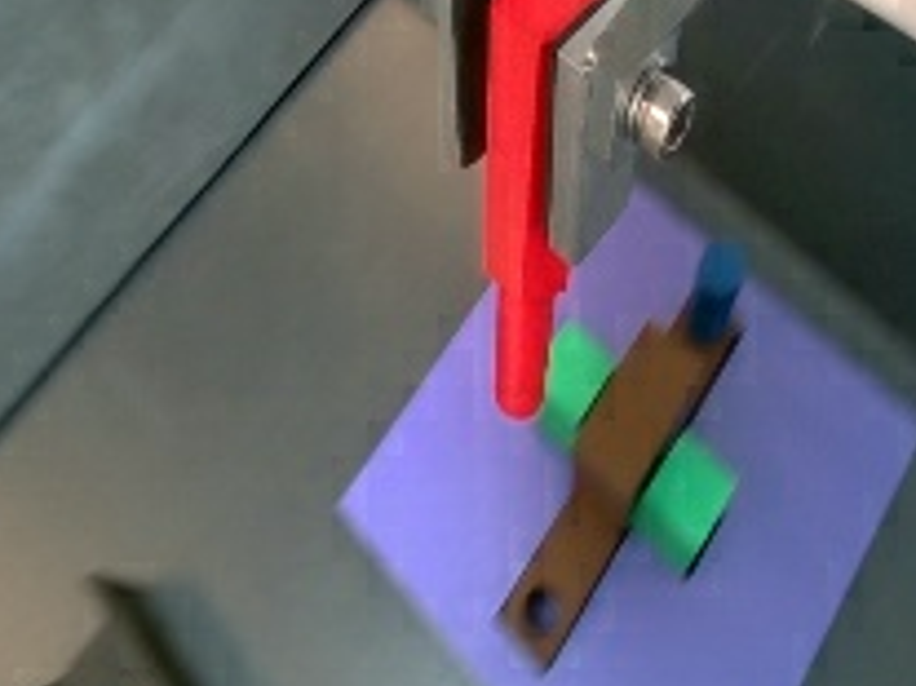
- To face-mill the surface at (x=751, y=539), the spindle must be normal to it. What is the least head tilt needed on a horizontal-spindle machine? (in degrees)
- Approximately 90 deg.
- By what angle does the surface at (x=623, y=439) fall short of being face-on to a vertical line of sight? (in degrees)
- Approximately 1 deg.
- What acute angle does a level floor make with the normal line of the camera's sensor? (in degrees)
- Approximately 66 deg.
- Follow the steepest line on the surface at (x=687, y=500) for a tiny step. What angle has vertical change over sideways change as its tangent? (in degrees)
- Approximately 0 deg.
